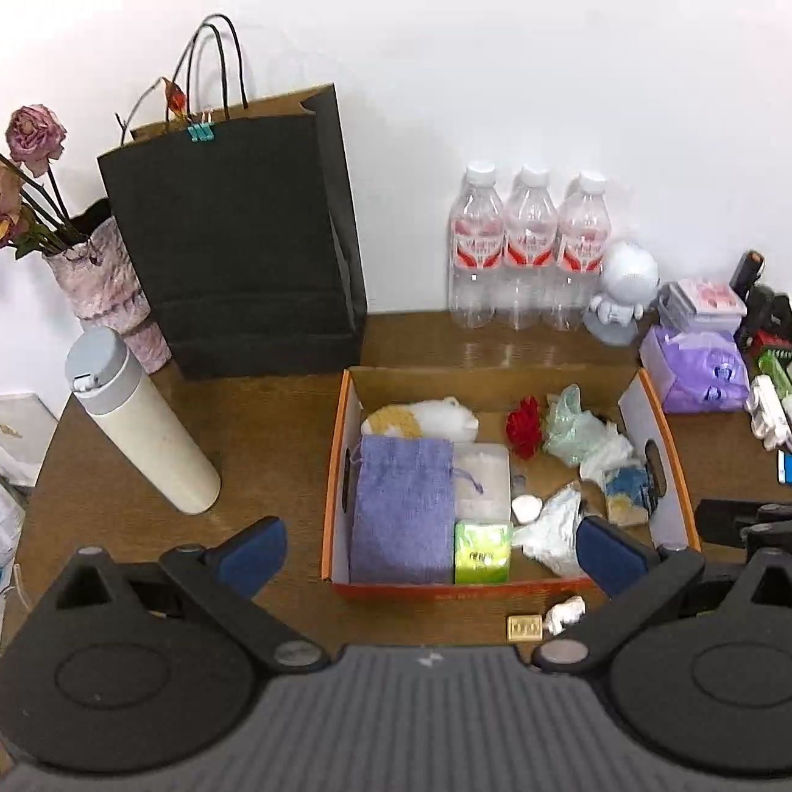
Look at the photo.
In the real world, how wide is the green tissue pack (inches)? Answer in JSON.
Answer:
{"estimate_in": 2.0}
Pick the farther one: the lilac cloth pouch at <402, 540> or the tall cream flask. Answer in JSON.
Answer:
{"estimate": "lilac cloth pouch"}
